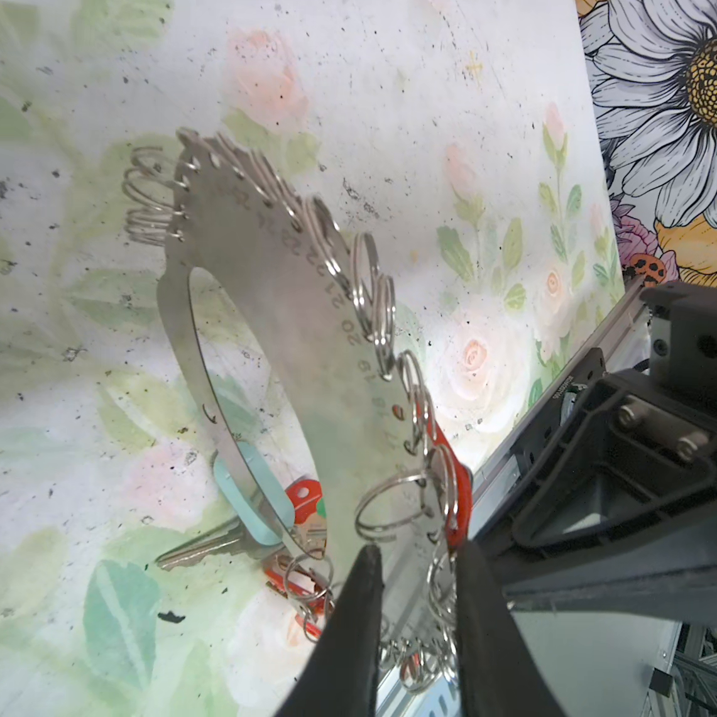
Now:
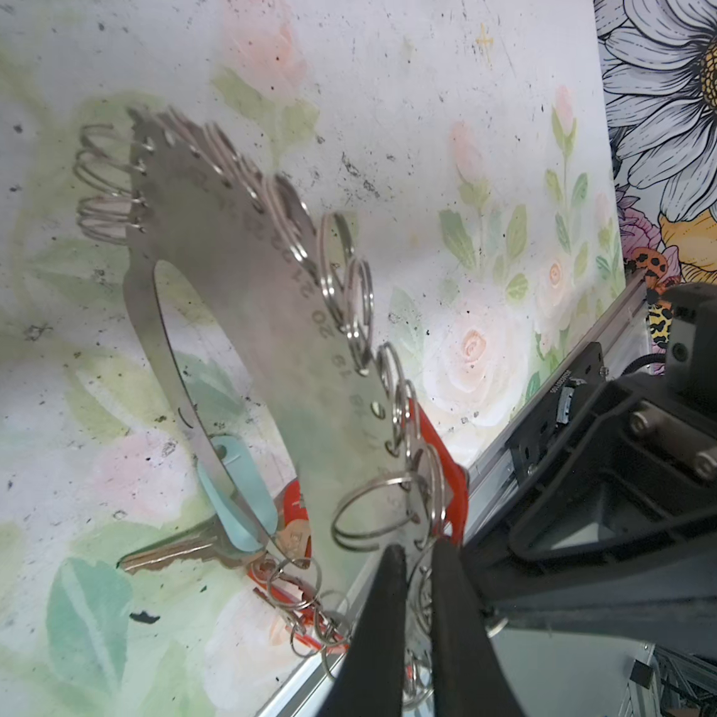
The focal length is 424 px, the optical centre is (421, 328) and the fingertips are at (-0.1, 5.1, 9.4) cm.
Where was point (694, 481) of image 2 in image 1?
[677, 464]
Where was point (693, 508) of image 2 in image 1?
[676, 488]
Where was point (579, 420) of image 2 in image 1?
[572, 417]
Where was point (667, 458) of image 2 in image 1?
[653, 446]
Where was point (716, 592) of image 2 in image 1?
[702, 563]
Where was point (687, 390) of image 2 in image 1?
[668, 382]
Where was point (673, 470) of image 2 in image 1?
[659, 456]
